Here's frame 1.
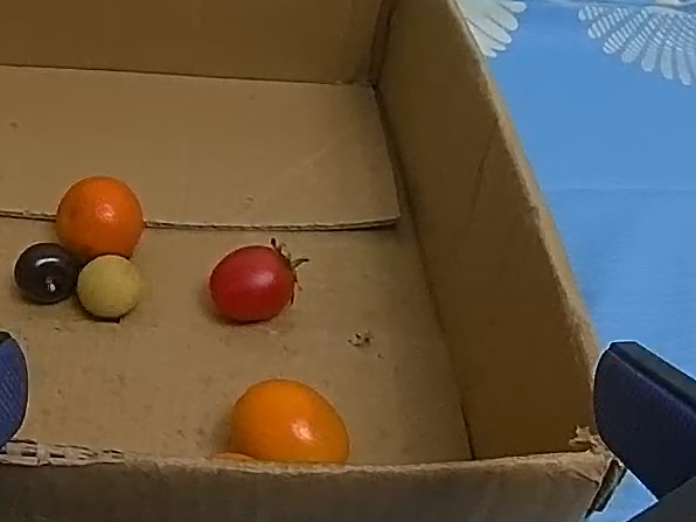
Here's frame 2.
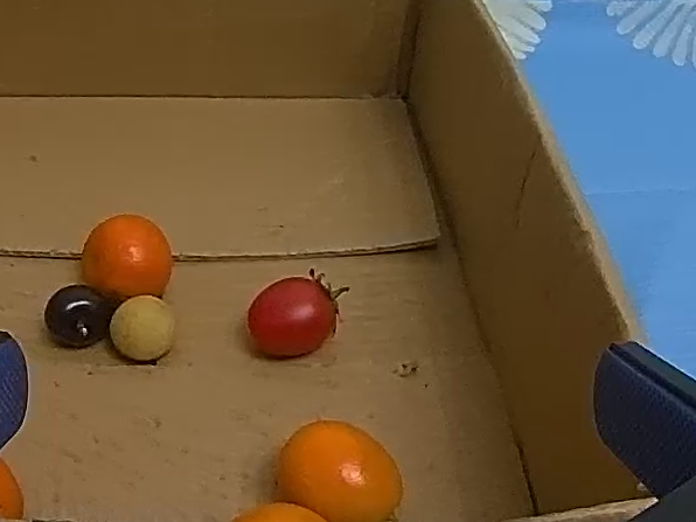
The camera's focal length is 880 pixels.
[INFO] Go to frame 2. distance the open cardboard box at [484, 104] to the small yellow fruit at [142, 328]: 6.5 in
